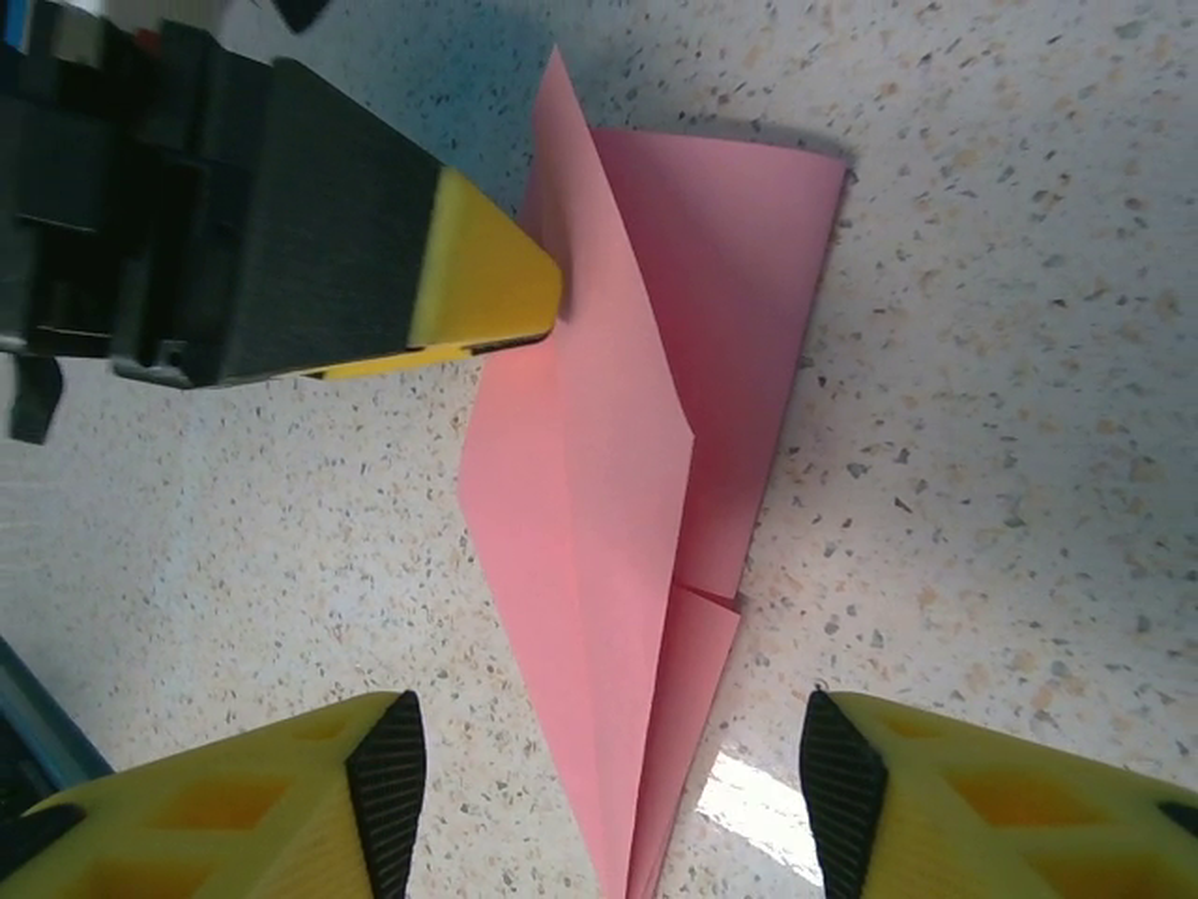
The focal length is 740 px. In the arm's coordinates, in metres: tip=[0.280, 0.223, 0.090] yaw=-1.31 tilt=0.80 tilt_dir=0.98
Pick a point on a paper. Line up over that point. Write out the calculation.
Paper: at (671, 308)
Where the gripper would land: (823, 647)
Gap right in the picture ≈ -0.035 m
Gap up in the picture ≈ 0.083 m
Picture right, in the arm's axes = (cos(yaw), sin(yaw)) = (cos(-1.31), sin(-1.31)) = (0.258, -0.966)
Picture up, in the arm's axes = (-sin(yaw), cos(yaw)) = (0.966, 0.258)
Move = gap right × picture right + gap up × picture up = -0.035 × (0.258, -0.966) + 0.083 × (0.966, 0.258) = (0.071, 0.055) m
New position = tip + move = (0.280, 0.223) + (0.071, 0.055) = (0.351, 0.278) m
Distance to move = √(0.071² + 0.055²) = 0.090 m
Lined up before moving (within 0.02 m)? 0.090 ≥ 0.02, so no
